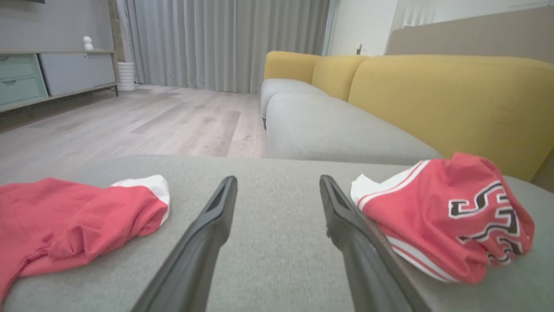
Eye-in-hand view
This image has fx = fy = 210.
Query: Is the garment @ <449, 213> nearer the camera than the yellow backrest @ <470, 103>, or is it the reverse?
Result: garment
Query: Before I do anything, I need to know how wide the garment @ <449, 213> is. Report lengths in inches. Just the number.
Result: 5.2
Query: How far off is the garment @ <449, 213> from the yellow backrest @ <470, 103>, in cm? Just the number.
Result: 72.2
